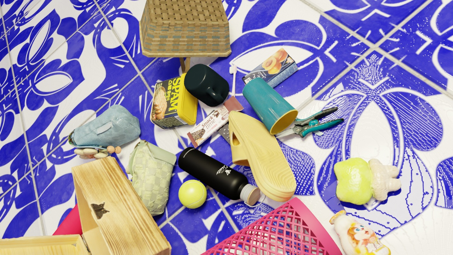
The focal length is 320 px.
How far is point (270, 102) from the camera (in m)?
0.698
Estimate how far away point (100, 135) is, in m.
0.868
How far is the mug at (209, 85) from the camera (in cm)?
83.5
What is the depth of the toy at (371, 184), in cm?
61.0
